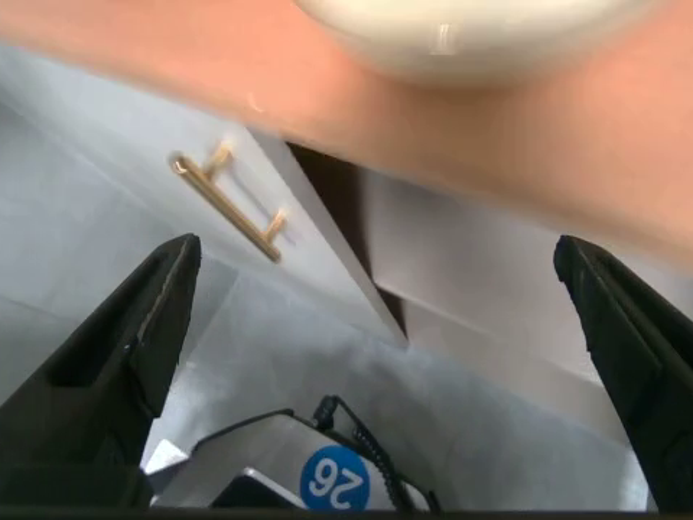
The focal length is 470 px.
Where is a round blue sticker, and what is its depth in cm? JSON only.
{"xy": [334, 478], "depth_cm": 66.7}
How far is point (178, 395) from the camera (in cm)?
101.0
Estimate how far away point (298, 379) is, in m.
0.935
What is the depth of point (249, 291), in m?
1.028
